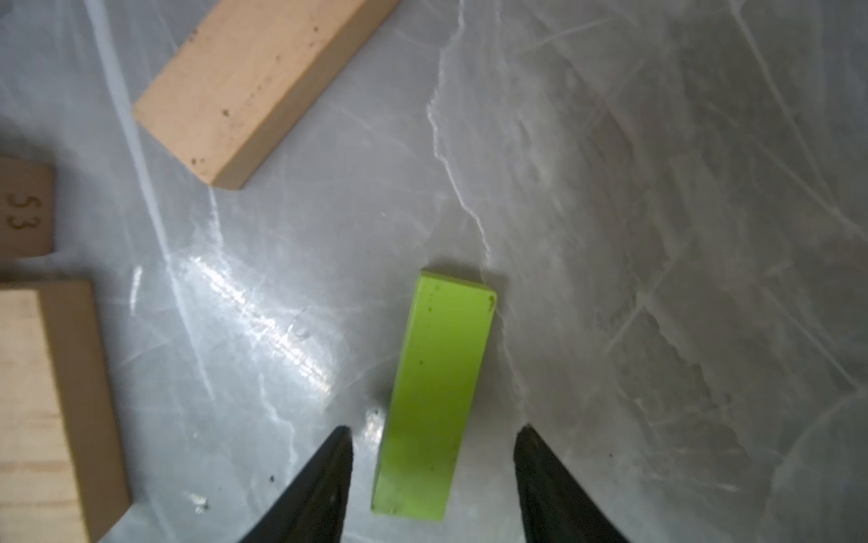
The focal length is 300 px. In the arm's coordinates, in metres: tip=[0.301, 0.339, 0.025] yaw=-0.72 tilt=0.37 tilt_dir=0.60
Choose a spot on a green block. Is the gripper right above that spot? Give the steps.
Green block: pixel (441, 389)
Where the gripper would land: (433, 438)
Error right in the picture ≈ 0.003 m
Error up in the picture ≈ 0.016 m
Picture right, in the arm's axes = (cos(yaw), sin(yaw)) = (cos(-0.72), sin(-0.72)) = (0.752, -0.659)
Picture up, in the arm's axes = (-sin(yaw), cos(yaw)) = (0.659, 0.752)
Move = error right × picture right + error up × picture up = 0.003 × (0.752, -0.659) + 0.016 × (0.659, 0.752) = (0.013, 0.010) m
New position = tip + move = (0.301, 0.339) + (0.013, 0.010) = (0.314, 0.349) m
Length of the move = √(0.013² + 0.010²) = 0.016 m
Lined up (within 0.02 m)? 0.016 < 0.02, so yes
